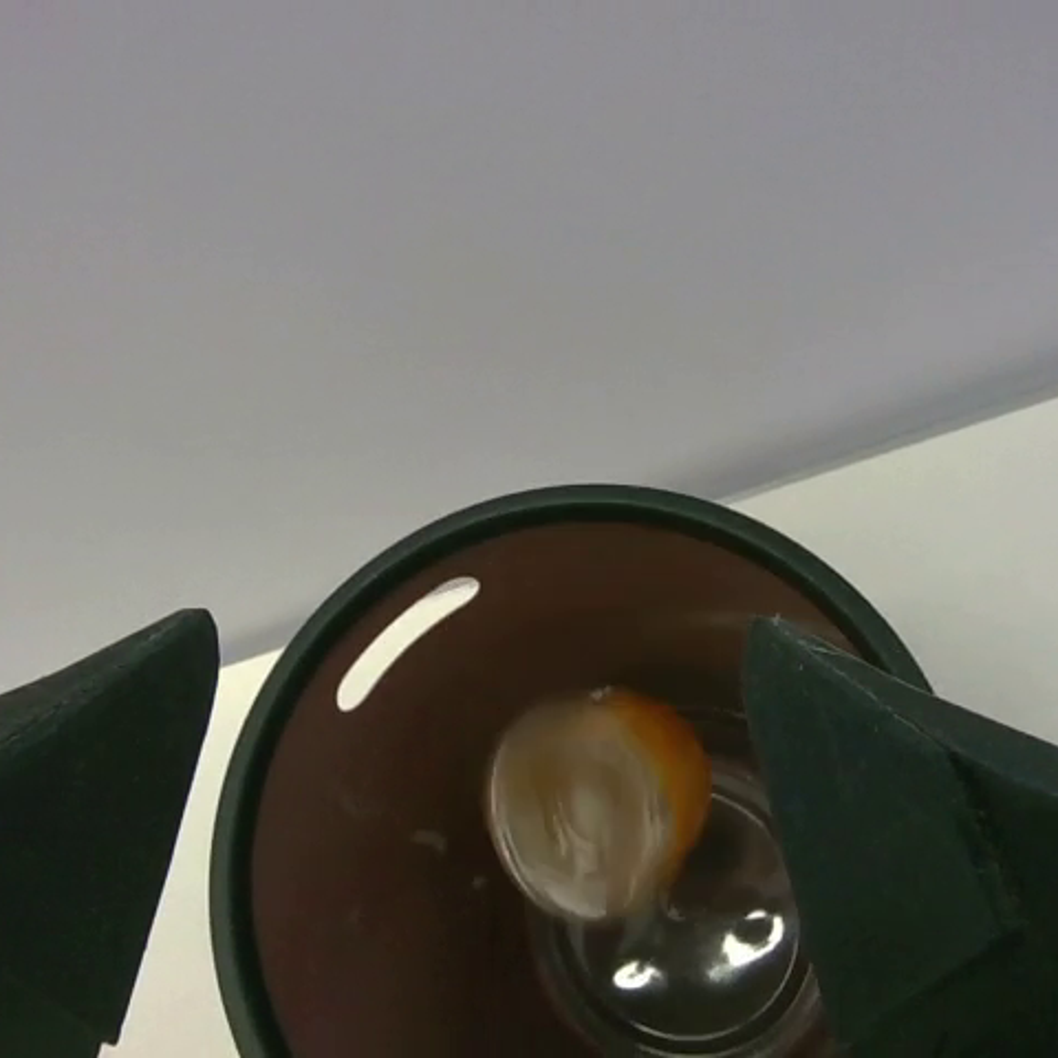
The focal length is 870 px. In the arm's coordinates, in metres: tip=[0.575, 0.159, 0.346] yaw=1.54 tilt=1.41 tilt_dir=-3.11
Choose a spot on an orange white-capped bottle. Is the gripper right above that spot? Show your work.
Orange white-capped bottle: pixel (600, 776)
Spot straight below the gripper: (628, 802)
Offset right in the image ≈ -0.007 m
Offset up in the image ≈ 0.008 m
Image right, in the arm's axes = (cos(yaw), sin(yaw)) = (cos(1.54), sin(1.54)) = (0.031, 1.000)
Image up, in the arm's axes = (-sin(yaw), cos(yaw)) = (-1.000, 0.031)
Move = offset right * image right + offset up * image up = -0.007 * (0.031, 1.000) + 0.008 * (-1.000, 0.031) = (-0.008, -0.007) m
Goal = tip + move = (0.575, 0.159) + (-0.008, -0.007) = (0.567, 0.152) m
Length of the move = sqrt((-0.008)^2 + (-0.007)^2) = 0.011 m
Lined up (within 0.02 m)? 0.011 < 0.02, so yes
